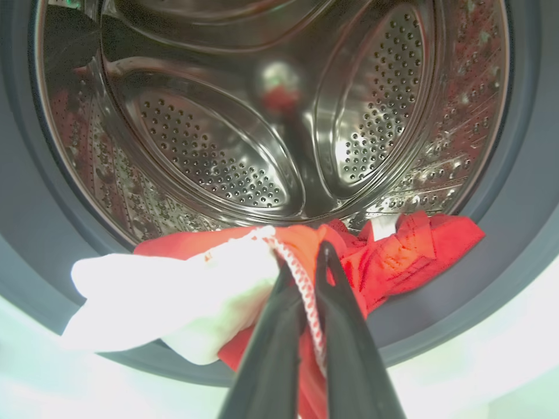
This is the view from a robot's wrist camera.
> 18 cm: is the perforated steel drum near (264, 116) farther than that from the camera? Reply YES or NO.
YES.
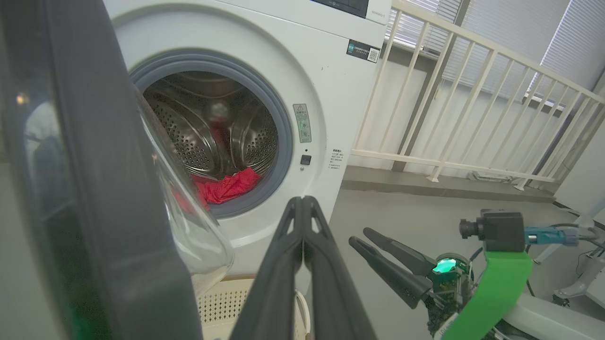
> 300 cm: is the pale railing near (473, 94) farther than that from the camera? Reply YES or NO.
NO.
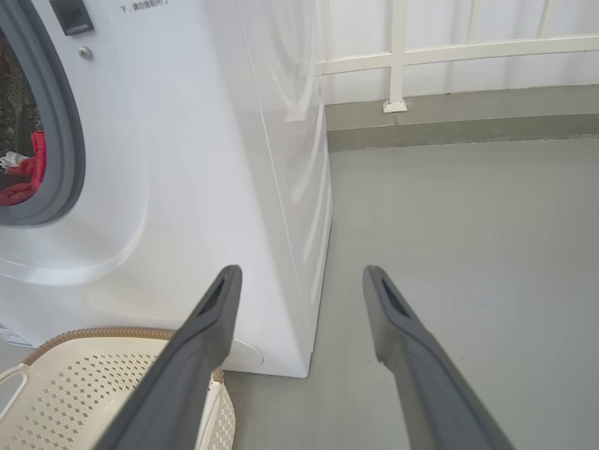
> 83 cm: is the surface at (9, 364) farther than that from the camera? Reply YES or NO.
NO.
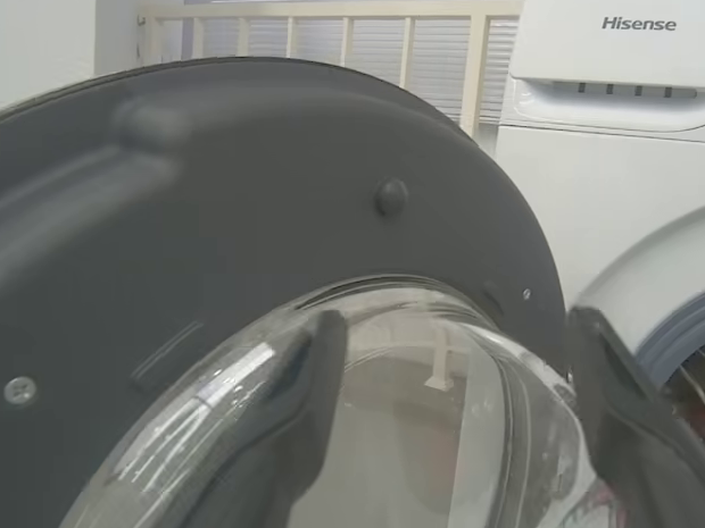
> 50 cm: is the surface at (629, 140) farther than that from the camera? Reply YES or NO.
NO.
